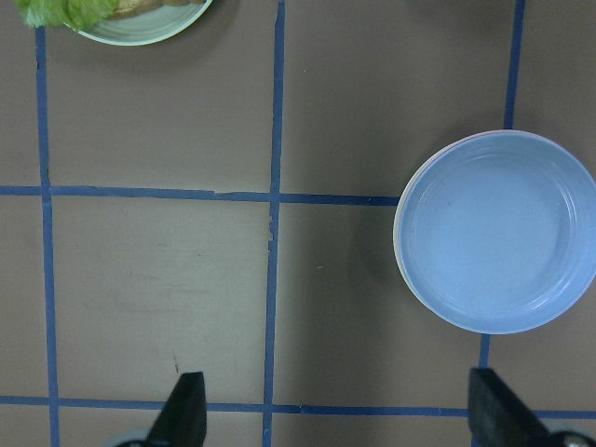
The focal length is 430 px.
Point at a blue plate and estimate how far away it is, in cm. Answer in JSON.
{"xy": [495, 225], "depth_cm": 45.8}
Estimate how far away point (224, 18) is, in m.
0.434
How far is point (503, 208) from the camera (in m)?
0.455
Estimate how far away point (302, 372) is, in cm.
48.5
